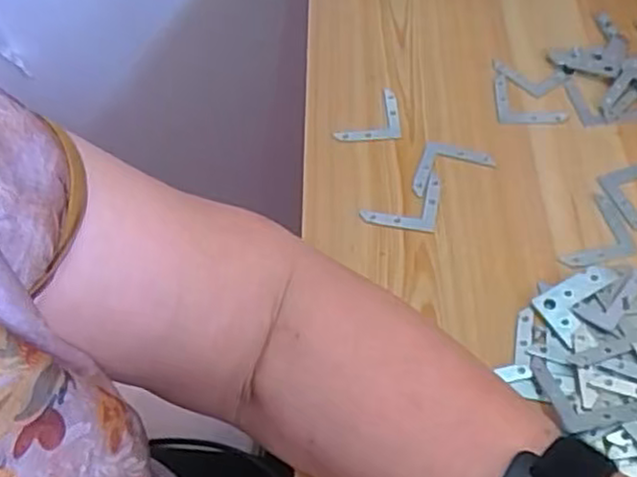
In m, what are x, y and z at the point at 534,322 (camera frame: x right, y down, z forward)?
(0.110, 0.043, 0.357)

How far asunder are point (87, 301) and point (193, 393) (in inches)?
3.40

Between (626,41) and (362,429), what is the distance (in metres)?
0.365

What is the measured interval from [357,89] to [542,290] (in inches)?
6.85

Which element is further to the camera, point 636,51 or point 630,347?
point 636,51

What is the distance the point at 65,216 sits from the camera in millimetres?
227

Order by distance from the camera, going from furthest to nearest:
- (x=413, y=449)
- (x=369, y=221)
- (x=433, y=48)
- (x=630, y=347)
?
(x=433, y=48), (x=369, y=221), (x=630, y=347), (x=413, y=449)

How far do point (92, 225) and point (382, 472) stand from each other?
140 mm

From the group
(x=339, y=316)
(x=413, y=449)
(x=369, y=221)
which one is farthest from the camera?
(x=369, y=221)

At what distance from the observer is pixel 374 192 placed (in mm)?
414

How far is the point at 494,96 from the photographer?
1.504 ft

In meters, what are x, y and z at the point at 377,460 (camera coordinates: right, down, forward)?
(0.022, 0.084, 0.264)

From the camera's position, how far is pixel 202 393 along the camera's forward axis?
0.302 metres

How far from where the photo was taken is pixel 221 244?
0.910ft

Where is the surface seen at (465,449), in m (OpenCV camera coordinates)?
(0.053, 0.076, 0.253)

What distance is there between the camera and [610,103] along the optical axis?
0.451 metres

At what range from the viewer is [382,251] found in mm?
391

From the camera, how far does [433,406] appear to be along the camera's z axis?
0.864ft

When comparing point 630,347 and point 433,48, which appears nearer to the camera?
point 630,347

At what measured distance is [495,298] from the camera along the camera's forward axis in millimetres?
369

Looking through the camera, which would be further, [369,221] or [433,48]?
[433,48]

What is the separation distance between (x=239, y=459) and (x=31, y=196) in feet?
1.227

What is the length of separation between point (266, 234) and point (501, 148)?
0.197 meters
